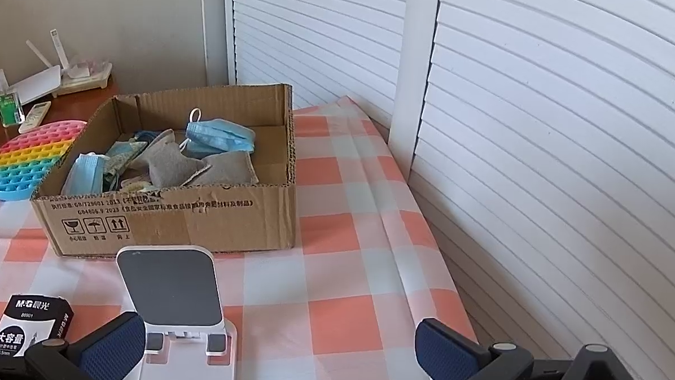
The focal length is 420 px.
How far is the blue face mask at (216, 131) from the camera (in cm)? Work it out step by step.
Physical size ≈ 8.5 cm
Endpoints: (186, 131), (253, 131)
Apparent size = 253 − 186 = 67 px
Distance from the camera = focal length × physical size / apparent size = 420 × 8.5 / 67 = 53.3 cm
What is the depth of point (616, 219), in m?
0.28
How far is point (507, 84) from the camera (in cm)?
35.9
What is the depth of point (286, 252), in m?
0.41
